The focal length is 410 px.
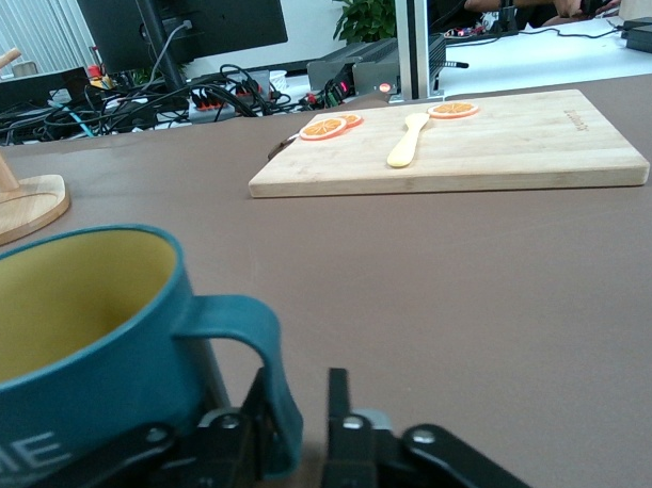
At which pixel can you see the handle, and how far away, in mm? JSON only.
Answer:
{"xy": [263, 353], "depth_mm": 122}

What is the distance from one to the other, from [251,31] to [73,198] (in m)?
0.615

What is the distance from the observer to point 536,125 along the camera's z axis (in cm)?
40.7

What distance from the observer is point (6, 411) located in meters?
0.092

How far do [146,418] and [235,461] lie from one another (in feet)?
0.098

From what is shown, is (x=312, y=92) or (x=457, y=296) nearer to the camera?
(x=457, y=296)

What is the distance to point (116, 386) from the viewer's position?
0.103m

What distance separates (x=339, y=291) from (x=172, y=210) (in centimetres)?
23.8

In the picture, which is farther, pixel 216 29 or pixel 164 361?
pixel 216 29

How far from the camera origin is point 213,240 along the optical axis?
0.348 m

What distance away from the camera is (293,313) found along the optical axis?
24.8 centimetres

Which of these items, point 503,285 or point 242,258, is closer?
point 503,285

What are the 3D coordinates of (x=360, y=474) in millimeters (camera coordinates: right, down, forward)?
(8, 51, 90)

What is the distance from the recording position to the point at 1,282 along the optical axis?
15.5 centimetres

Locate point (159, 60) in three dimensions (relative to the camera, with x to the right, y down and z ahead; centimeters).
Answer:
(-36.8, -40.7, 91.6)

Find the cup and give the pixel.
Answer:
(79,344)

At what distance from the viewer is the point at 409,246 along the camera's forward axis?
0.291 m

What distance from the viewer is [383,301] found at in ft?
0.804

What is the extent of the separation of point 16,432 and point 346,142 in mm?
408
